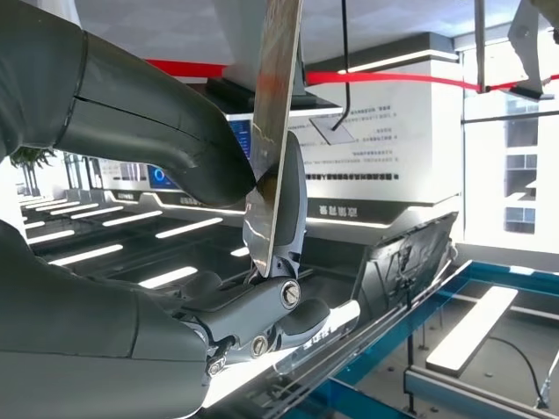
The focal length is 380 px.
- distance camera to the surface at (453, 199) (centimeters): 563.5
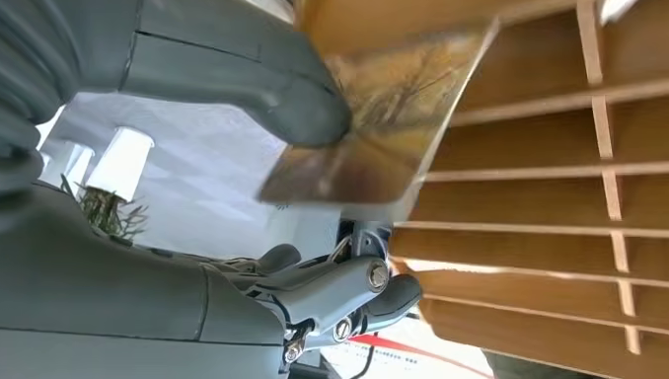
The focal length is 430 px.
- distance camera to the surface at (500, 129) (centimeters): 15.8
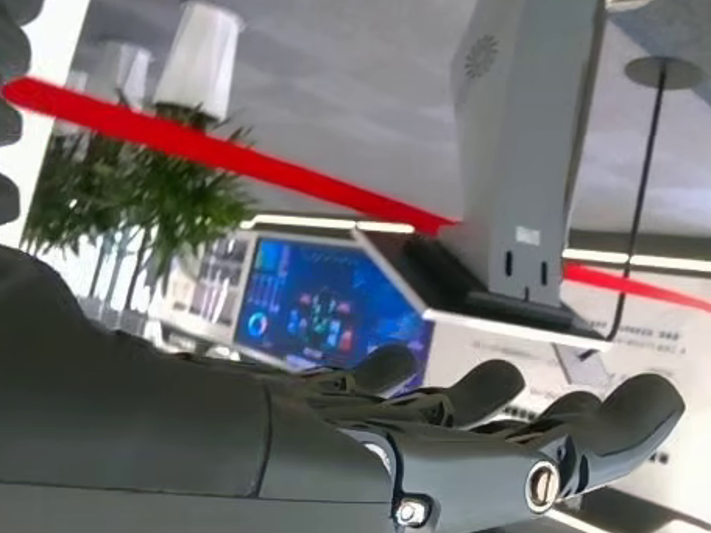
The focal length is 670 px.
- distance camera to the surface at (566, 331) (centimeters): 127.6
